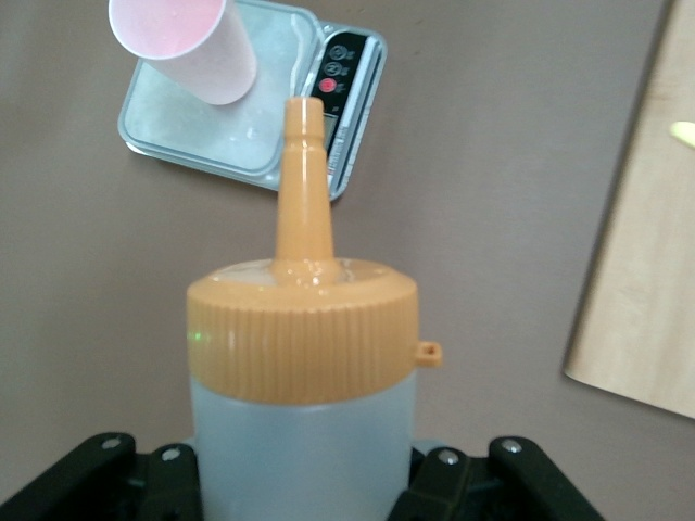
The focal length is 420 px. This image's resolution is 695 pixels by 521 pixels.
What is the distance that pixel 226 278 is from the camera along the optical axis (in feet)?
0.278

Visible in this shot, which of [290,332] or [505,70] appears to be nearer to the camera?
[290,332]

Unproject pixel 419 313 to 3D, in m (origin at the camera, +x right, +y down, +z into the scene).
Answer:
(0.056, 0.041, 0.337)

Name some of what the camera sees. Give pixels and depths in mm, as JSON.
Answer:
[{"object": "cup", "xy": [186, 38], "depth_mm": 254}, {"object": "bottle", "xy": [301, 359], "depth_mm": 69}]

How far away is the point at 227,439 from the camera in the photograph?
76 mm

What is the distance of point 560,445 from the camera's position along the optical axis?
0.313 meters

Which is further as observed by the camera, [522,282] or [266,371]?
[522,282]

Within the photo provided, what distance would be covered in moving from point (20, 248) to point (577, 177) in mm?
499

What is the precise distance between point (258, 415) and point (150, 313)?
0.340m

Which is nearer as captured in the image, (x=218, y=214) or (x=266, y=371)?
(x=266, y=371)

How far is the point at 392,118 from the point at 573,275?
0.630 ft

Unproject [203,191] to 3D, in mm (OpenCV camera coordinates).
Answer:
(-131, -63, 373)

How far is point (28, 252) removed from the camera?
0.393 m

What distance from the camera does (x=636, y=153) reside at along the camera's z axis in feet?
1.012

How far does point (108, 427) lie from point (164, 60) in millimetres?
308

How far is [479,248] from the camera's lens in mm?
335

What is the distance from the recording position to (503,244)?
33.2 centimetres

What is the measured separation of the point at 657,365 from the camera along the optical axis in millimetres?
294
